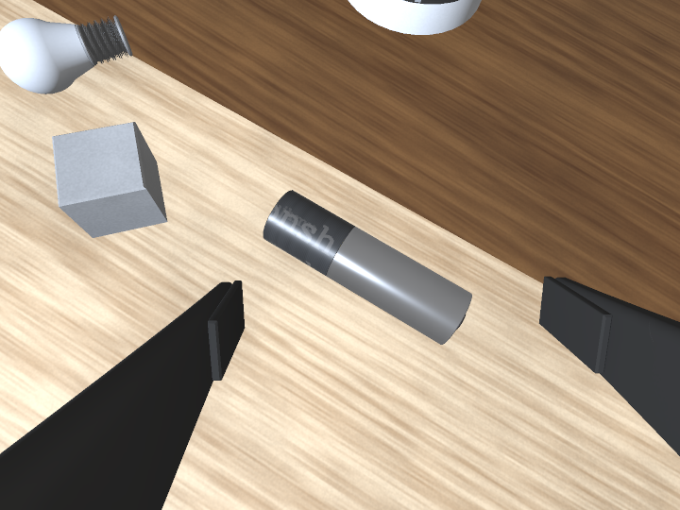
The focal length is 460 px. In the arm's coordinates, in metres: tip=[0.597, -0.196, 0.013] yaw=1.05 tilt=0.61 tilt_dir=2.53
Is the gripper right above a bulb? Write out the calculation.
Bulb: pixel (57, 51)
Where the gripper would land if it went straight down: (389, 306)
Gap right in the image ≈ -0.110 m
Gap up in the image ≈ 0.083 m
Image right, in the arm's axes = (cos(yaw), sin(yaw)) = (cos(1.05), sin(1.05)) = (0.498, 0.867)
Image up, in the arm's axes = (-sin(yaw), cos(yaw)) = (-0.867, 0.498)
Move = gap right × image right + gap up × image up = -0.110 × (0.498, 0.867) + 0.083 × (-0.867, 0.498) = (-0.127, -0.054) m
New position = tip + move = (0.597, -0.196) + (-0.127, -0.054) = (0.470, -0.250) m
Length of the move = √((-0.127)² + (-0.054)²) = 0.138 m
Lined up (within 0.02 m)? 0.138 ≥ 0.02, so no
